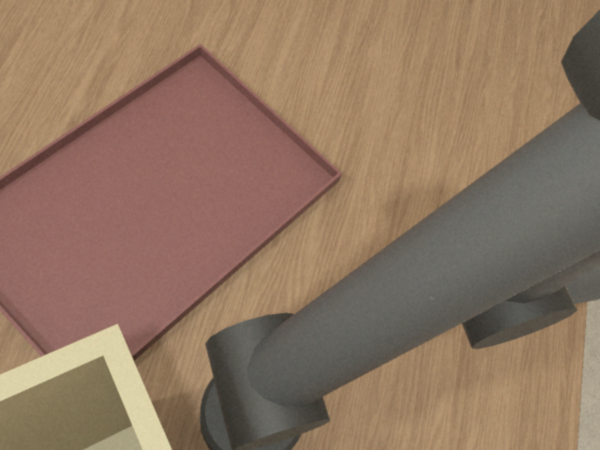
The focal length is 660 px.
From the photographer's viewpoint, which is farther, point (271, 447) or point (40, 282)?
point (40, 282)

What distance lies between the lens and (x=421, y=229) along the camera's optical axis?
27.5 cm

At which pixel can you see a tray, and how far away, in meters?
[137,209], 0.592 meters

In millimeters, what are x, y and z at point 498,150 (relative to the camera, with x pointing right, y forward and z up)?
(204, 678, 77)

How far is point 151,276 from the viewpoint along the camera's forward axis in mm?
568

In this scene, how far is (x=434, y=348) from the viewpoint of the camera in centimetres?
57.9

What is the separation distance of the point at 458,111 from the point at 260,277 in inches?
11.10

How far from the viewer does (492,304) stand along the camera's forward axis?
0.870 ft

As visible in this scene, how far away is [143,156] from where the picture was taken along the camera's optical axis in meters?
0.615

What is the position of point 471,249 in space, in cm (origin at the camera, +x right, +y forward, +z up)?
(6.4, 24.8, -0.9)

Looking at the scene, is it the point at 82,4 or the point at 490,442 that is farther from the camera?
the point at 82,4

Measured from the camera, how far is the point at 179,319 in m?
0.553

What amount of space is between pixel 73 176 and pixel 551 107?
495 millimetres

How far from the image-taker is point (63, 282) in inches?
21.86

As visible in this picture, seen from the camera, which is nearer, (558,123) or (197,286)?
(558,123)

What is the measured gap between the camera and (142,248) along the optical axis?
577 mm

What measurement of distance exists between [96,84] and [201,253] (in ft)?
0.664

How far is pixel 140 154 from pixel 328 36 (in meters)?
0.243
